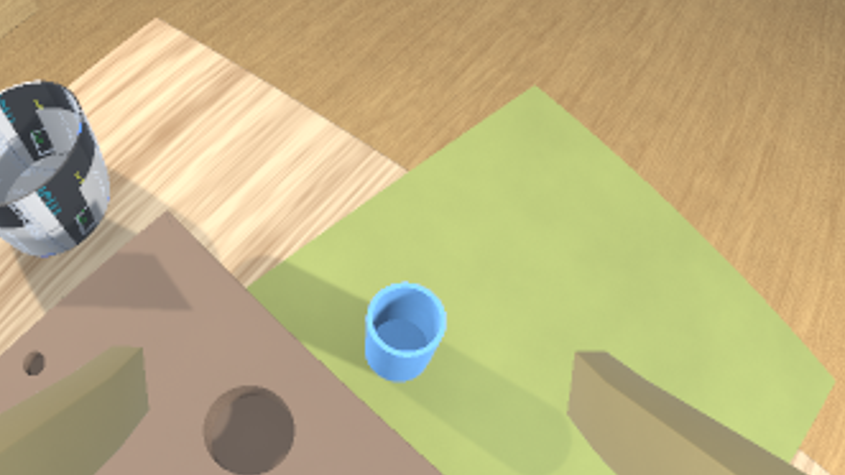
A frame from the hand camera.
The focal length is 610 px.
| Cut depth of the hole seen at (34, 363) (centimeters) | 0.6 |
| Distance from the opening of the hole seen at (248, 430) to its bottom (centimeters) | 1.5 |
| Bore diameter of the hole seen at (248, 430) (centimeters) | 3.2 |
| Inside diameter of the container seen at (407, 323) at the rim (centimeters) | 2.6 |
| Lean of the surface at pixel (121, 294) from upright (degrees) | 90 |
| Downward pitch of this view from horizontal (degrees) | 60 |
